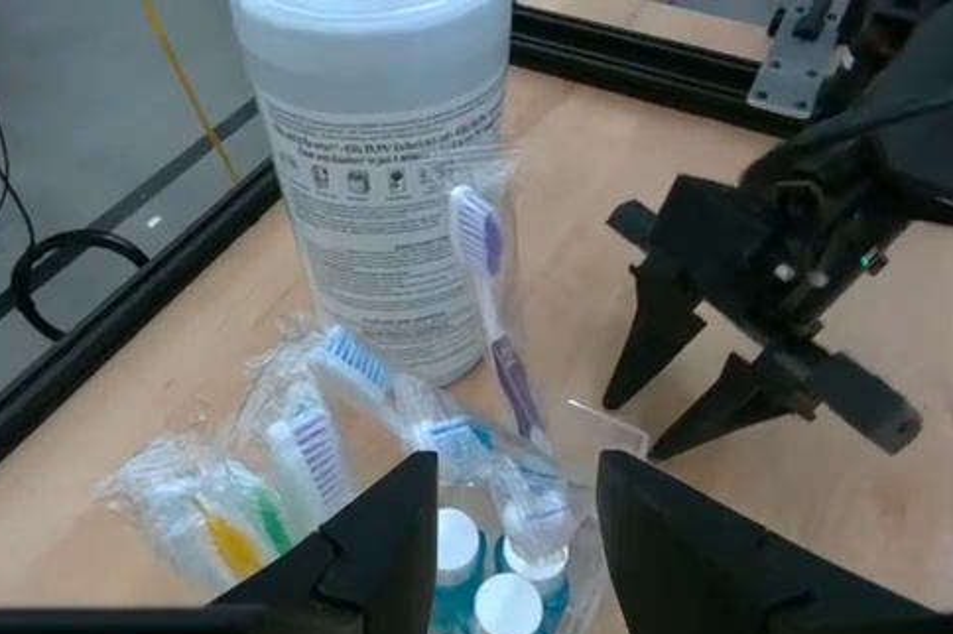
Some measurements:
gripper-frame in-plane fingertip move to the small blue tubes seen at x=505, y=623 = right: 5 millimetres, then down: 90 millimetres
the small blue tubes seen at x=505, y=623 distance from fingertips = 110 millimetres
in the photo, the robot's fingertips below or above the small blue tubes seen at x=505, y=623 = above
